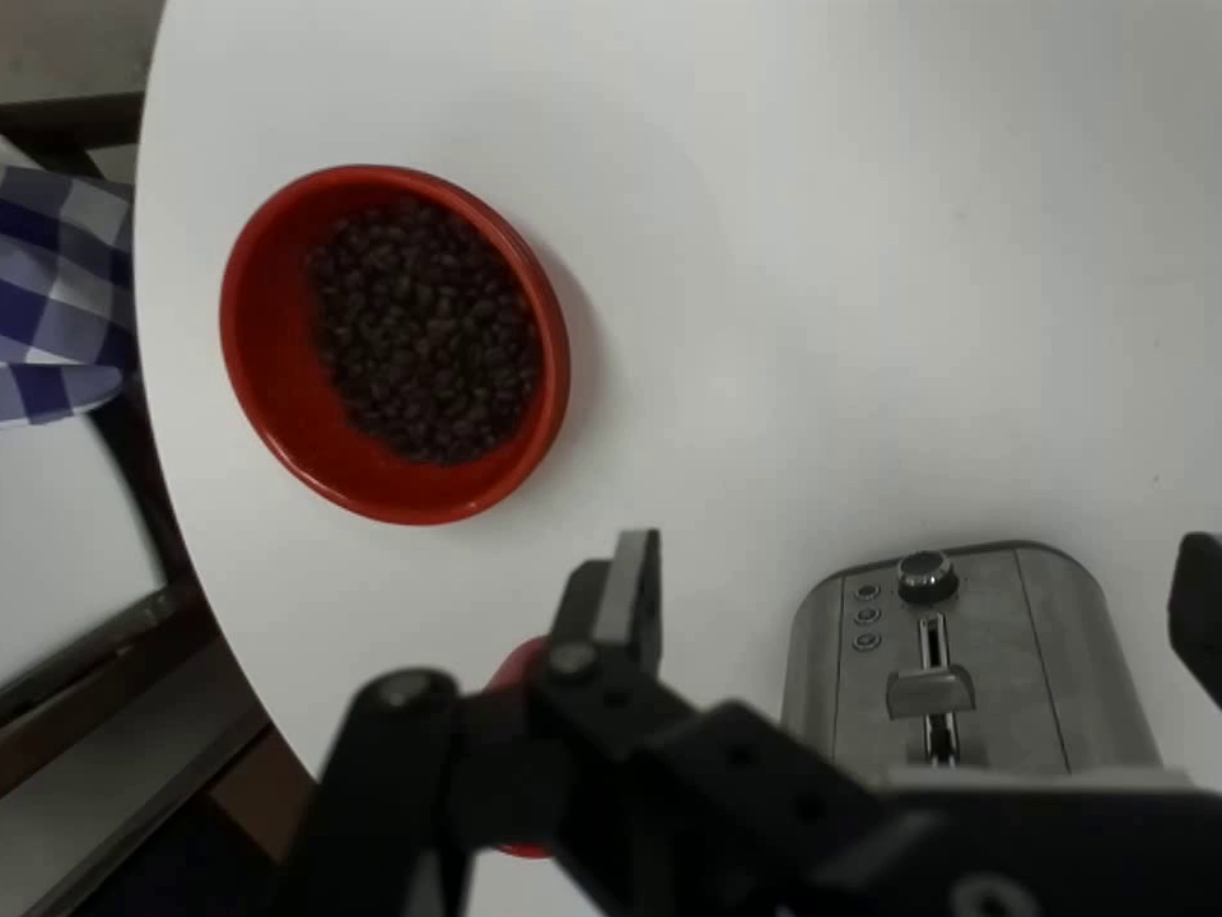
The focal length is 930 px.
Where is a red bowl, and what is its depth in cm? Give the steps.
Position in the image: (271, 338)
Opposite edges: (259, 207), (527, 475)
Apparent size = √((527 - 259)² + (475 - 207)²) = 379 px
True size ≈ 16.6 cm
Depth = focal length × true size / apparent size = 930 × 16.6 / 379 = 40.7 cm
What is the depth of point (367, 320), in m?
0.453
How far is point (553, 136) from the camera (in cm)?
43.6
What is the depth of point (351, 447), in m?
0.473
